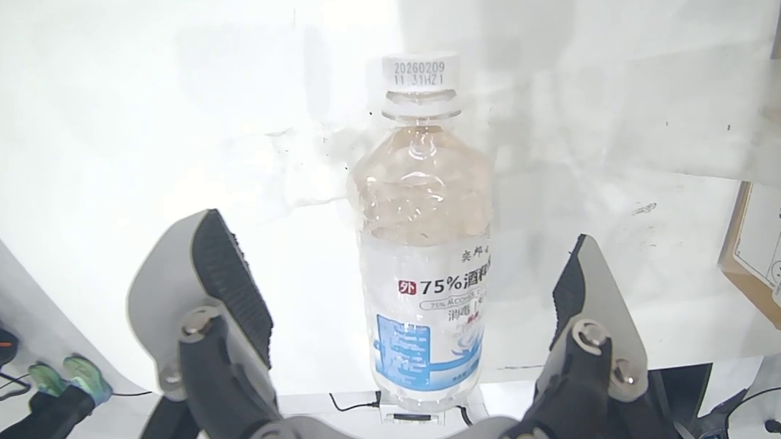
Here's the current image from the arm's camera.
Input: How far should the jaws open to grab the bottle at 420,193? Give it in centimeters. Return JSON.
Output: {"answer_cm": 5.5}
